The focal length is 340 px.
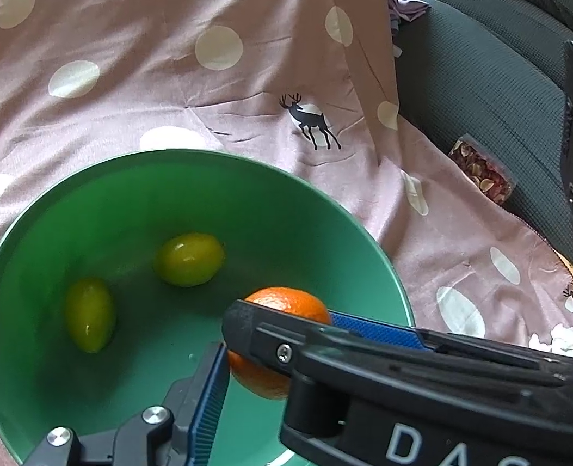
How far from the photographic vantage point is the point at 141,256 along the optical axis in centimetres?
20.9

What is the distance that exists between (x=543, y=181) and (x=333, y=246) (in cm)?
51.0

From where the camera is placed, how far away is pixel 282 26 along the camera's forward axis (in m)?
0.422

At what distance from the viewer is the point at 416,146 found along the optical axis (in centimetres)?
53.2

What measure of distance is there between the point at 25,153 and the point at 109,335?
236 mm

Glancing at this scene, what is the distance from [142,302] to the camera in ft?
0.647

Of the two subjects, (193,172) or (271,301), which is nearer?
(271,301)

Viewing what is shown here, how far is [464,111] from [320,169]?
349 millimetres

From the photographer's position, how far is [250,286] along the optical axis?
0.230 m

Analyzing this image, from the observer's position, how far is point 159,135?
1.077ft

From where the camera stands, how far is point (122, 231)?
198 mm

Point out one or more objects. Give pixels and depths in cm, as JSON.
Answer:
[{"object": "spotted cloth", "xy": [97, 48], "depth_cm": 34.4}]

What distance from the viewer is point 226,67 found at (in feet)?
1.364

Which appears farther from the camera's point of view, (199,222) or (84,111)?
(84,111)

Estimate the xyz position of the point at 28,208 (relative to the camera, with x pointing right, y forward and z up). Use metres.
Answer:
(-0.128, 0.130, 0.016)

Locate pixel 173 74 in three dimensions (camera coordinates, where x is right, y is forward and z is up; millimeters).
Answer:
(-148, 390, 212)

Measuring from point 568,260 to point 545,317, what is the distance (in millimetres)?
141

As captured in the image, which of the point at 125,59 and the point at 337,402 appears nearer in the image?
the point at 337,402
